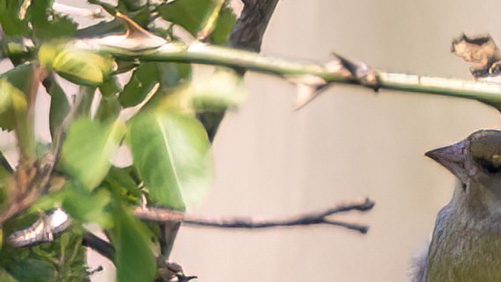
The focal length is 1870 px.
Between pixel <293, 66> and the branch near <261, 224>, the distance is 0.05 m.
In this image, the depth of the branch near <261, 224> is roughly 0.50 m.
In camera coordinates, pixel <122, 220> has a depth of 0.46 m.
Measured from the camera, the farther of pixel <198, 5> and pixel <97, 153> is pixel <198, 5>.
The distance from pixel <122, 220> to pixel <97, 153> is 0.02 m.
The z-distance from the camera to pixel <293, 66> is 0.46 m.
